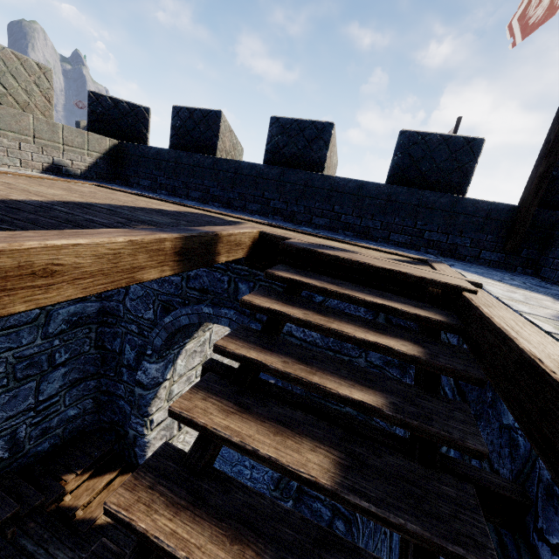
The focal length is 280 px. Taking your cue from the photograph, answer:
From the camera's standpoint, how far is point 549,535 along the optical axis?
1.10 metres

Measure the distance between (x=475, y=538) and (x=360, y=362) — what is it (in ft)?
10.8

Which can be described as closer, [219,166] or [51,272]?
[51,272]

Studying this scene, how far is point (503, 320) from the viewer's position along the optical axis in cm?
134

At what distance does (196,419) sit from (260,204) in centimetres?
511

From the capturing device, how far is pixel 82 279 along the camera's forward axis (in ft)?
3.76

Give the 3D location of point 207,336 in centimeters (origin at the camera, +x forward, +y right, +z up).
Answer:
(731, -188, -150)

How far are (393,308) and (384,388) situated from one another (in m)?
0.51

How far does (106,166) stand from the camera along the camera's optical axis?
6.79 meters

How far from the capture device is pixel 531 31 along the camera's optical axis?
17.1 ft

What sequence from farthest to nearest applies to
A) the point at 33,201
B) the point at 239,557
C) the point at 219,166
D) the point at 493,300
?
the point at 219,166, the point at 33,201, the point at 493,300, the point at 239,557

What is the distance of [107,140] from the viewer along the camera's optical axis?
6633mm

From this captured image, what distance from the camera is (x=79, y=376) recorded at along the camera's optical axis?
5910 millimetres

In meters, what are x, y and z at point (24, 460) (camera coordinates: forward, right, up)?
(5.31, -4.84, -3.44)

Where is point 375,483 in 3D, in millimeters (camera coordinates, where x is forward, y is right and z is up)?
(1140, 390, -832)

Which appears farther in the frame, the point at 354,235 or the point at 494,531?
the point at 354,235

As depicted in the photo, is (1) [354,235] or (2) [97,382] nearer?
(1) [354,235]

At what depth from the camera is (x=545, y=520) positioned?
44.9 inches

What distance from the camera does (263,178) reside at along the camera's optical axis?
5750 millimetres

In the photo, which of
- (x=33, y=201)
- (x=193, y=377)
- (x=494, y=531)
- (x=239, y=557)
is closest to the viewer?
(x=239, y=557)

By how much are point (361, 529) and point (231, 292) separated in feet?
13.9

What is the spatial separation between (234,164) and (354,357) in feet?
14.8

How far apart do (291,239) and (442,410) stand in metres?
1.64
